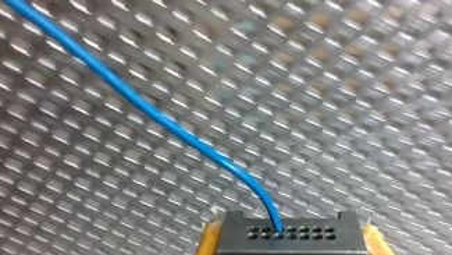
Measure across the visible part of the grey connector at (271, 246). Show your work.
True size ≈ 4.0 cm
Endpoints: (216, 246), (365, 246)
Size in pixels = 365 - 216 = 149 px
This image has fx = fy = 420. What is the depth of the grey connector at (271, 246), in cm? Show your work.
Distance from the camera = focal length · true size / size in pixels = 420 · 4.0 / 149 = 11.3 cm
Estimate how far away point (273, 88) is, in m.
0.25
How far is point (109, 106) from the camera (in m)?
0.26
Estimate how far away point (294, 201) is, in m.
0.31
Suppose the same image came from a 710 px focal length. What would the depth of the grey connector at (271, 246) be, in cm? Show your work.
Distance from the camera = focal length · true size / size in pixels = 710 · 4.0 / 149 = 19.1 cm
